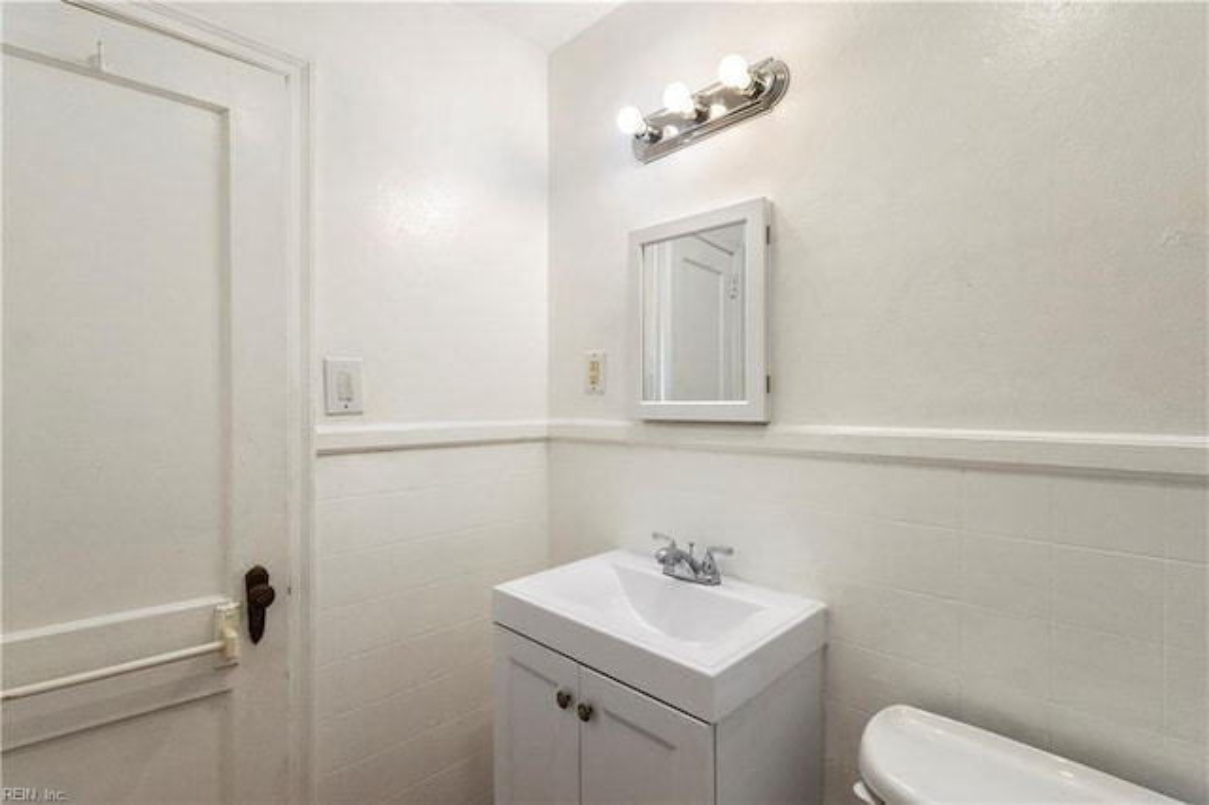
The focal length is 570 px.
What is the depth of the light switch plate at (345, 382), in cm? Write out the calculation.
Edges: (342, 357), (342, 415)
Physical size ≈ 14.3 cm
Size in pixels = 415 − 357 = 58 px
Distance from the camera = focal length × physical size / size in pixels = 570 × 14.3 / 58 = 140.5 cm
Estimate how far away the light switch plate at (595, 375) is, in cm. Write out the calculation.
Edges: (595, 350), (595, 395)
Physical size ≈ 13.6 cm
Size in pixels = 395 − 350 = 45 px
Distance from the camera = focal length × physical size / size in pixels = 570 × 13.6 / 45 = 172.3 cm
